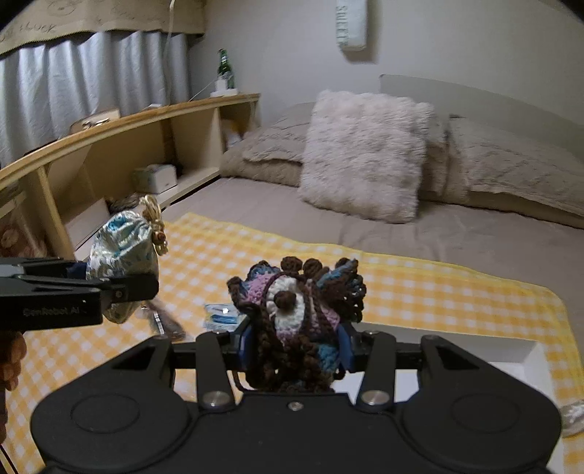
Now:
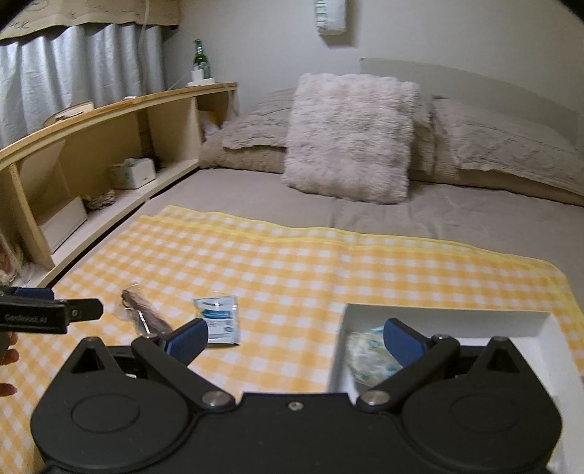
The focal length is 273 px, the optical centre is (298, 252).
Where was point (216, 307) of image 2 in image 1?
[225, 313]
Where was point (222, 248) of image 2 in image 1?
[235, 258]
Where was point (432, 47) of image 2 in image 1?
[451, 65]
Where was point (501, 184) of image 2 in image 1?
[511, 206]
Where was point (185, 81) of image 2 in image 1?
[209, 91]
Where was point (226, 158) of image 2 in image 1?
[245, 169]
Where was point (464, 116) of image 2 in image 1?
[479, 136]
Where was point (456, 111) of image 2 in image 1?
[471, 131]
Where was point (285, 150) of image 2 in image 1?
[301, 165]
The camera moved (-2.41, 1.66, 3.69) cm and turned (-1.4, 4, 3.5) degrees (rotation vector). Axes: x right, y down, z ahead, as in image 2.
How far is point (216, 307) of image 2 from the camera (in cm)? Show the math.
Same point in image 1: (225, 313)
Lens distortion: small
With the camera's turn undone = (225, 313) rotated by (1.4, -4, -3.5) degrees = (208, 312)
Disparity in x = 208 - 216 = -8 px, too small to triangulate
Depth by eye ≈ 38.4 cm
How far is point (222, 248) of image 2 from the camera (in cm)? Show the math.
Same point in image 1: (235, 258)
Lens distortion: small
With the camera's turn undone = (235, 258) rotated by (1.4, -4, -3.5) degrees = (215, 256)
Disparity in y = 256 - 248 = 8 px, too small to triangulate
Depth by eye ≈ 52.3 cm
